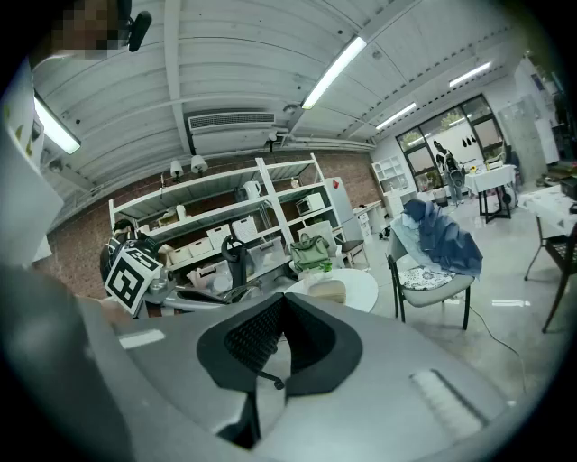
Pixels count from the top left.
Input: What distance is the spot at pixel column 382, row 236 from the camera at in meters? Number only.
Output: 2.46
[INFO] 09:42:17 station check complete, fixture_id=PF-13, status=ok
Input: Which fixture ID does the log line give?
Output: The fixture ID in the log line is PF-13.
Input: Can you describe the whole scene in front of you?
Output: I see a bright room with a white beamed ceiling, strip lights and a brick wall, along which stand white shelves holding boxes and other items. To the right there is a chair with blue fabric draped over it, with tables and large windows further back. My gripper's dark jaws are at the bottom of the view.
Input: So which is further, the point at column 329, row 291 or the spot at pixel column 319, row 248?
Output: spot at pixel column 319, row 248
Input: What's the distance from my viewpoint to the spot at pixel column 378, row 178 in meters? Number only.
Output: 3.84
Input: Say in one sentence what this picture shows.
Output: It shows a fisheye view over a gripper of a workshop-like room with white shelving, a chair piled with fabric, and tables near the windows.
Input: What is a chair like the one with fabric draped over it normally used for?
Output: Sitting on.
